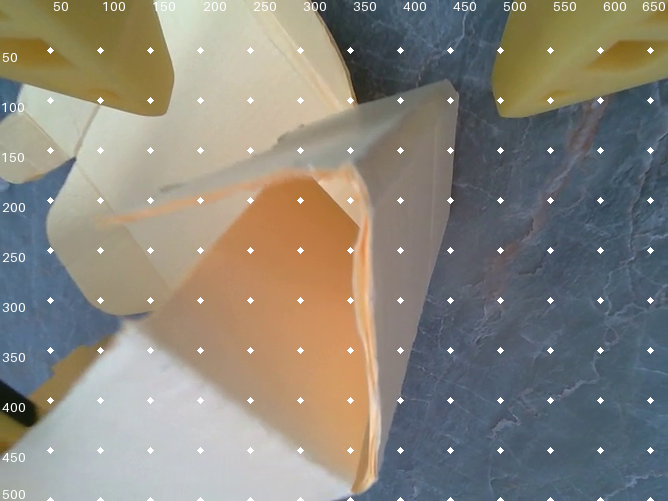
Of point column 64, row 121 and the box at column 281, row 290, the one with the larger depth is point column 64, row 121.
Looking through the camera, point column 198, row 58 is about 7 inches away.
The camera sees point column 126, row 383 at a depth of 2 inches.
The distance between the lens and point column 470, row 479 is 7 inches.
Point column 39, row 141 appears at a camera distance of 10 inches.
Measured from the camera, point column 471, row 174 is 5 inches away.
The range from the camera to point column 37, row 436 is 3 inches.
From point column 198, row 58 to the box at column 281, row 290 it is 6 inches.
